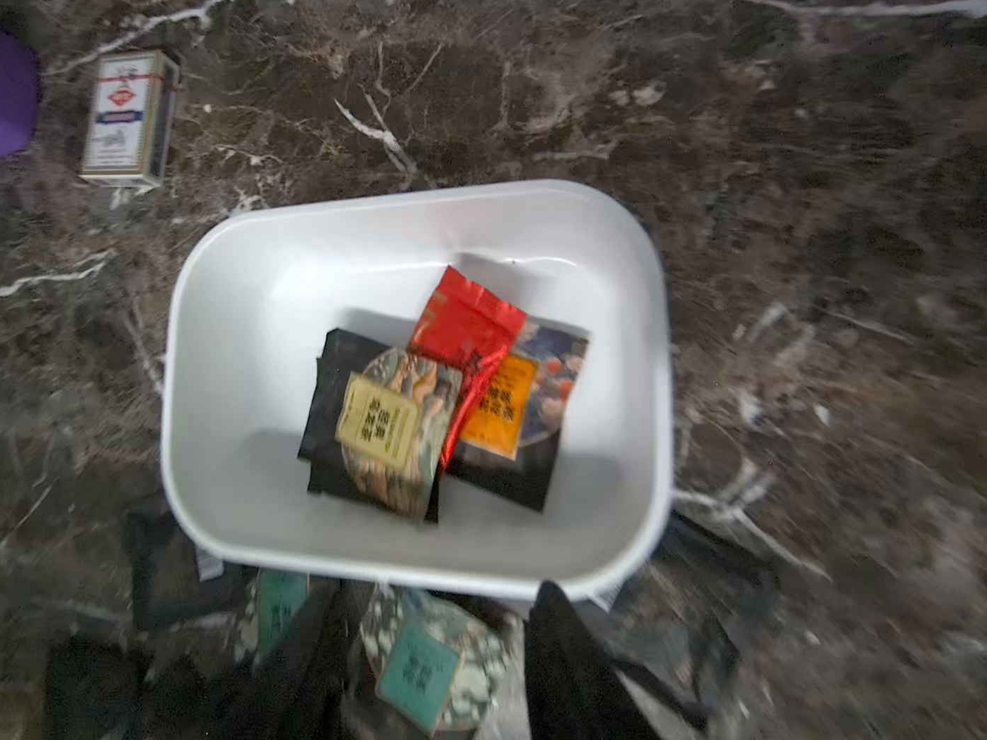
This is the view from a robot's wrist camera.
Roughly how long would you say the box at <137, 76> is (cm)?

approx. 9.2cm

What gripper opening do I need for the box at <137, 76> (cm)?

approx. 6.1cm

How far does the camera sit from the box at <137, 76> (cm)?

approx. 33.8cm

